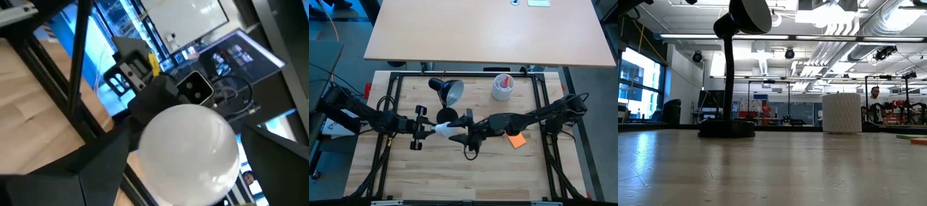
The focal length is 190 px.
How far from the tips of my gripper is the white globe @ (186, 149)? 0.4 inches
